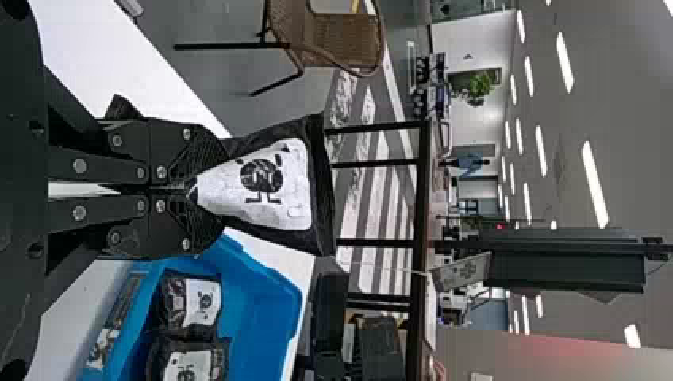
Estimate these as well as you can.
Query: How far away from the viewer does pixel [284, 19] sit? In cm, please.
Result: It's 142.4 cm away.
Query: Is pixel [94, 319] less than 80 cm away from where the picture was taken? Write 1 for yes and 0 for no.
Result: 1
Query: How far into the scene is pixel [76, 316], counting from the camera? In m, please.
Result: Roughly 0.327 m from the viewpoint.
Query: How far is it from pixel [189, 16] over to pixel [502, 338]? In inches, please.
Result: It comes to 95.3 in.
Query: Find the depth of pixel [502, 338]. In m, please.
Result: It's about 2.069 m away.
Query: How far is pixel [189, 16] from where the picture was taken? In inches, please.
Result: 59.3 in, roughly.
